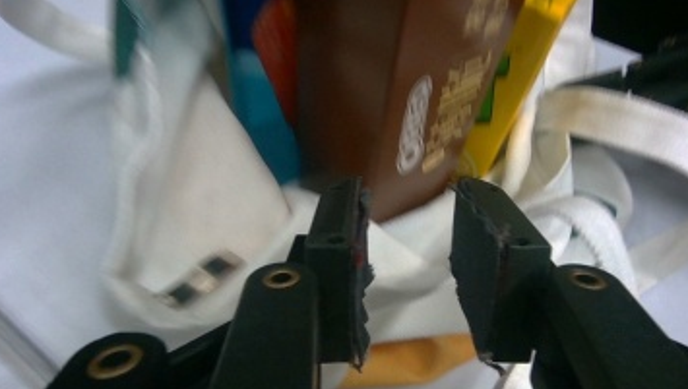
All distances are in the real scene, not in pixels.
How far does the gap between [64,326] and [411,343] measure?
138mm

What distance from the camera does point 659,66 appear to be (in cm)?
21.4

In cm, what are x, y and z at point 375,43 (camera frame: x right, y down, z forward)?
(0.9, -4.3, 12.0)

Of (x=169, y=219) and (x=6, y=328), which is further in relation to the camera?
(x=6, y=328)

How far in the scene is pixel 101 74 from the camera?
0.268m

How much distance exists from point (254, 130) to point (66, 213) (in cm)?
10.4

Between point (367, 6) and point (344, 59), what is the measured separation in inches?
0.86

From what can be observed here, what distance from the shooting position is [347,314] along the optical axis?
0.252ft

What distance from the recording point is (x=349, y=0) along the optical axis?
0.397ft

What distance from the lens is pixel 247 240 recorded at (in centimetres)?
14.0

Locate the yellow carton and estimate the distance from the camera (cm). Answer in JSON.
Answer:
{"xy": [526, 55], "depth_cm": 15.8}

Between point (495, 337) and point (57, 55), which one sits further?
point (57, 55)

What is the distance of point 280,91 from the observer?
0.556 feet

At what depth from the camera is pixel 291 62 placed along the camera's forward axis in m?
0.162

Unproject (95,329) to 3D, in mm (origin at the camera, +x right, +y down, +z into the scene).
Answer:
(-99, 55, 174)

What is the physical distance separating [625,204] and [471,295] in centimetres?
16.2

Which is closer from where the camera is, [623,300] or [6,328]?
[623,300]

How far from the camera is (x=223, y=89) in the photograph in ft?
0.538

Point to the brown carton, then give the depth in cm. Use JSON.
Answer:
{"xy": [396, 74], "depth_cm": 12.0}
